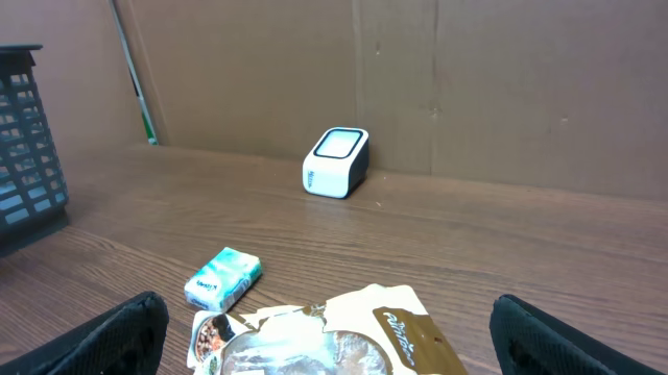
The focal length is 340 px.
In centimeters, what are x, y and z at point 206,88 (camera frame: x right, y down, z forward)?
(-31.1, -24.5, 84.1)

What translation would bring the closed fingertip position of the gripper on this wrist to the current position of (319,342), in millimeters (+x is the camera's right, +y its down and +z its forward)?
(-9, 95, 187)

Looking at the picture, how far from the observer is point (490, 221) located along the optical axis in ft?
1.554

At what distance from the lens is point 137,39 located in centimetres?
89.4

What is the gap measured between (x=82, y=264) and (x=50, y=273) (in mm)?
38

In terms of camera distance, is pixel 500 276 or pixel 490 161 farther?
pixel 490 161

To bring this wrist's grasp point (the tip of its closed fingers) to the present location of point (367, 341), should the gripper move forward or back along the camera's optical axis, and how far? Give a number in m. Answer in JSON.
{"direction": "forward", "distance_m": 0.172}

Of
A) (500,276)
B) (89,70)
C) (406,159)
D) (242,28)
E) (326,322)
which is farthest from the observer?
(89,70)

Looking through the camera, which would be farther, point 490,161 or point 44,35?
point 44,35

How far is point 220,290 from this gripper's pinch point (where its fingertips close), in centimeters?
28.7

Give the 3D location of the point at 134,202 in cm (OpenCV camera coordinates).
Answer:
(-37.0, 3.1, 63.3)

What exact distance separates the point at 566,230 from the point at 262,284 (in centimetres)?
39.3

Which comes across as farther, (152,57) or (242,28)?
(152,57)

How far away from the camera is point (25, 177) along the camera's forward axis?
49.0 centimetres

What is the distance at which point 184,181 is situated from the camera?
0.707 m

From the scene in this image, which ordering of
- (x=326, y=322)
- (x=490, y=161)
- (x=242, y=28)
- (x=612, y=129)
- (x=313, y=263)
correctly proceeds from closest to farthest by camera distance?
(x=326, y=322)
(x=313, y=263)
(x=612, y=129)
(x=490, y=161)
(x=242, y=28)

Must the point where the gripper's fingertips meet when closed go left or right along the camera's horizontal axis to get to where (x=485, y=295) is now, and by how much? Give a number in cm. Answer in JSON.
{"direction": "right", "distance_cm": 16.1}

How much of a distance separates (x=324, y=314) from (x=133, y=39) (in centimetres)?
94.5

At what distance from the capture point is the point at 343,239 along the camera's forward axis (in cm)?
46.5

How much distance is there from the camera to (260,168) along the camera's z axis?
0.742 metres

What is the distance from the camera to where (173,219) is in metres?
0.558

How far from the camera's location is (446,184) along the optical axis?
594mm

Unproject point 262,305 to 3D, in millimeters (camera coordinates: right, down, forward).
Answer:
(-73, 128, 360)

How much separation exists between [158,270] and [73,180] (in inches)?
20.28

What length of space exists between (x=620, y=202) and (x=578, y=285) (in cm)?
23.3

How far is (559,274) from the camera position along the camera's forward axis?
36.7cm

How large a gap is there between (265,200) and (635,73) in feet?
1.870
